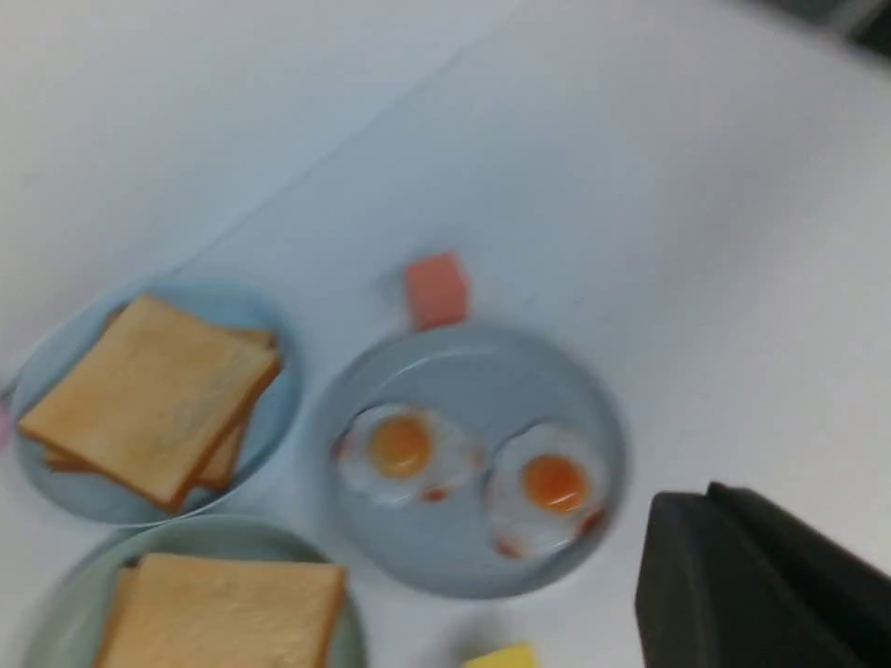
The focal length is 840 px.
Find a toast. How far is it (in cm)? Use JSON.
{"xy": [161, 391], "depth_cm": 52.6}
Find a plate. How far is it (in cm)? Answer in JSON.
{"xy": [222, 536], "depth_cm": 49.5}
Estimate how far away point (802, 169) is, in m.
0.662
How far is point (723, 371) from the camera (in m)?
0.558
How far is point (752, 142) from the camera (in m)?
0.684
